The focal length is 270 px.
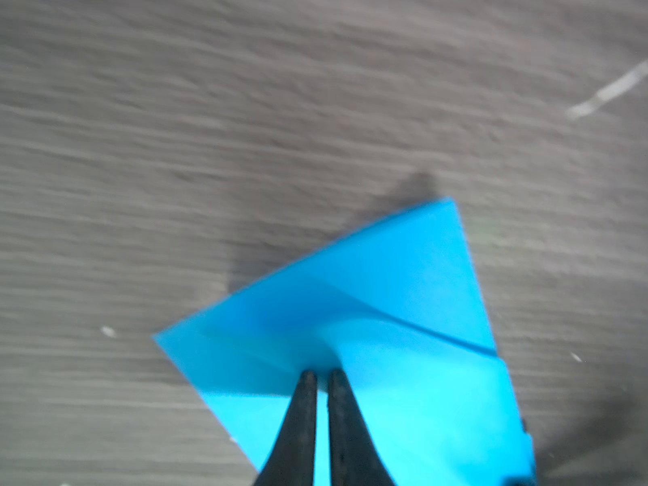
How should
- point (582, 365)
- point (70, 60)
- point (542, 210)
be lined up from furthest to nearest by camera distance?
point (582, 365) > point (542, 210) > point (70, 60)

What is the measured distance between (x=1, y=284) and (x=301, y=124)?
0.097m

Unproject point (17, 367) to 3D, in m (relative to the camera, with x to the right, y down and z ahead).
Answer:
(-0.099, 0.037, 0.087)

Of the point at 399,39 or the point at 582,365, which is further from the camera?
the point at 582,365

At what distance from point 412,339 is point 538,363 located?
54 millimetres

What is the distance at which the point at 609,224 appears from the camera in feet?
0.287

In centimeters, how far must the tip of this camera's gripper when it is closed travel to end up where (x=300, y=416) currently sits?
2.5

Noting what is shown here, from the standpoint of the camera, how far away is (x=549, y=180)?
0.081 m

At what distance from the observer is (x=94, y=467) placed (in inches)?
4.09

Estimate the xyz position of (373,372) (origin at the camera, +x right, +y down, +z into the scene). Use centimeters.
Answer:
(1.7, 4.1, 9.5)

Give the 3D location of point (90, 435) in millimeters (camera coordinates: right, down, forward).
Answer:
(-84, 65, 99)

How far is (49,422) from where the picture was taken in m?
0.095

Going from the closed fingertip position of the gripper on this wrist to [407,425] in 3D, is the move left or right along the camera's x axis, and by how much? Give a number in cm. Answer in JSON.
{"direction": "right", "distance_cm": 3.4}

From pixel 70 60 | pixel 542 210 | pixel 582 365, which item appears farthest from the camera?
pixel 582 365

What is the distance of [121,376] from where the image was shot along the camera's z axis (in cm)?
9.1

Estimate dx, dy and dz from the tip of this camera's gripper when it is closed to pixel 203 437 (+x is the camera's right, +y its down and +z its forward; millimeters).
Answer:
(-43, 20, 7)

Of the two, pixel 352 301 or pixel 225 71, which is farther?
pixel 352 301

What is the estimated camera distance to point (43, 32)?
59 mm

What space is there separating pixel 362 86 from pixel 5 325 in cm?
12.4

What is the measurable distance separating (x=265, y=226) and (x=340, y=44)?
0.157 feet

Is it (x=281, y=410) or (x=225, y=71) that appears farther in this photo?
(x=281, y=410)

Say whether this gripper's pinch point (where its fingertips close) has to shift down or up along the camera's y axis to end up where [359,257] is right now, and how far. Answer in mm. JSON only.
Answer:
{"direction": "up", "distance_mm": 44}

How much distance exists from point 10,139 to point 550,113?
142mm

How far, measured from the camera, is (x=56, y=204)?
7.2 cm

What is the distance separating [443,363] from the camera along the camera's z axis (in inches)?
3.79

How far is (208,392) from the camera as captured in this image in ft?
0.308
